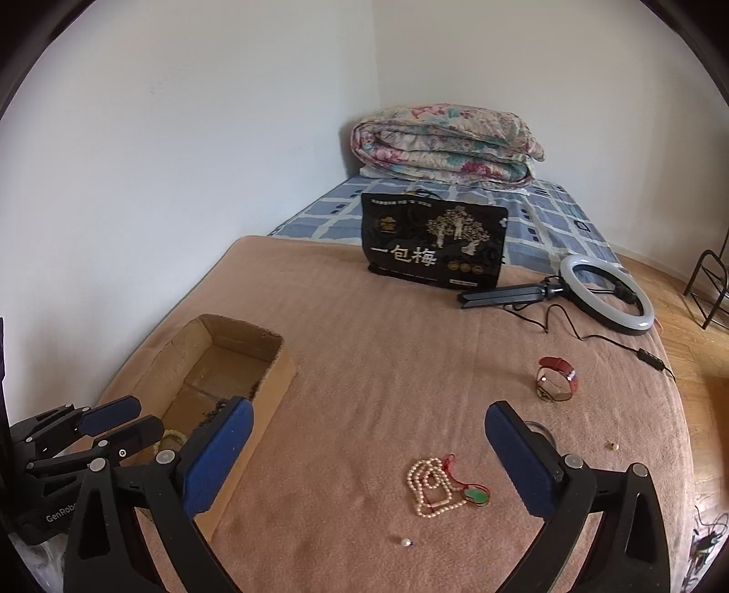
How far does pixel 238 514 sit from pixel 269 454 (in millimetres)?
81

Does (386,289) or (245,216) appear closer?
(386,289)

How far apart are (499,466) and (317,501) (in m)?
0.190

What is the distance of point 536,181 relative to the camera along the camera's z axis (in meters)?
1.096

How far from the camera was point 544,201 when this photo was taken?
0.885 metres

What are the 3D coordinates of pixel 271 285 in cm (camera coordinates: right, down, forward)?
(-17.7, -5.9, 50.3)

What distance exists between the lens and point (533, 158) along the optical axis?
0.800 m

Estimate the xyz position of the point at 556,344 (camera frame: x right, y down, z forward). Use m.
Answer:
(0.288, 0.041, 0.355)

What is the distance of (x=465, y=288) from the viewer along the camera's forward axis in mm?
450

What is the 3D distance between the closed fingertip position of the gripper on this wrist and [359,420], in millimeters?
189

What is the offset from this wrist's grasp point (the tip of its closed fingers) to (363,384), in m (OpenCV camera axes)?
(-0.004, 0.045, 0.209)

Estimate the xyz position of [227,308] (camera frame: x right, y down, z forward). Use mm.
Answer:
(-251, -16, 462)

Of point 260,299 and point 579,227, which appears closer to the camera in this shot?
point 260,299

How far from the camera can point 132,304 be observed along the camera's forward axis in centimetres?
38.8

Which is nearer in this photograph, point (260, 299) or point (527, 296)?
point (527, 296)

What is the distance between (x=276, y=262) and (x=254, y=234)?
0.198 metres

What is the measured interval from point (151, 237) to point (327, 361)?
1.355 feet

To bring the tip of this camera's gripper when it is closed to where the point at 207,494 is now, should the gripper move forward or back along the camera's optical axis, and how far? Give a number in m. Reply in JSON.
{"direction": "back", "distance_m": 0.064}

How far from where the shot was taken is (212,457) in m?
0.072

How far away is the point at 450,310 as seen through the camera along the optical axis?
425 mm

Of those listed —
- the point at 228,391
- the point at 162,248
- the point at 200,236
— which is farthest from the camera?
the point at 200,236

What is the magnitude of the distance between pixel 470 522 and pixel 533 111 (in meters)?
1.611

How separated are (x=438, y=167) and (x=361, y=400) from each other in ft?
3.124

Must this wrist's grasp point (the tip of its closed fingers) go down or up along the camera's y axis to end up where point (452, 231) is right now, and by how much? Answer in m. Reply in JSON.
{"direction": "up", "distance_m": 0.167}

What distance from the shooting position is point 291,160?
73.7 cm

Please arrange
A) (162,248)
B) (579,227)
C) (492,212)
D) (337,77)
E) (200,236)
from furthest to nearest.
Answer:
1. (337,77)
2. (579,227)
3. (200,236)
4. (162,248)
5. (492,212)

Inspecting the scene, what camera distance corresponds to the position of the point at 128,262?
0.364 m
